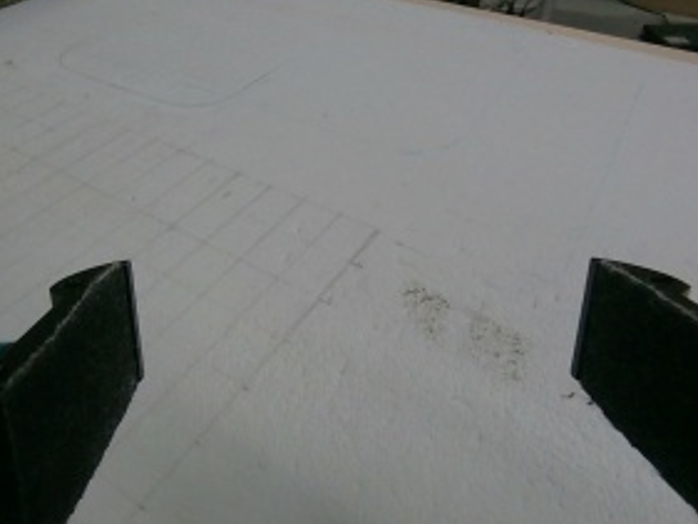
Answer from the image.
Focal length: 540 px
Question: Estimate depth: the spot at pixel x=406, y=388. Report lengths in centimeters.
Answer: roughly 18.2 cm

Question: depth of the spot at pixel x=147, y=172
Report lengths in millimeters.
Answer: roughly 263 mm

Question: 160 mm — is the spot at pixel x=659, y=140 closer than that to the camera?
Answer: no

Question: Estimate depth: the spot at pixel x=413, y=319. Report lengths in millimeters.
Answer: roughly 204 mm

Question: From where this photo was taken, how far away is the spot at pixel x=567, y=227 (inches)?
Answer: roughly 9.7 in

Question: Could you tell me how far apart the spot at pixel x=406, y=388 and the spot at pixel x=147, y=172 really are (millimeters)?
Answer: roughly 169 mm

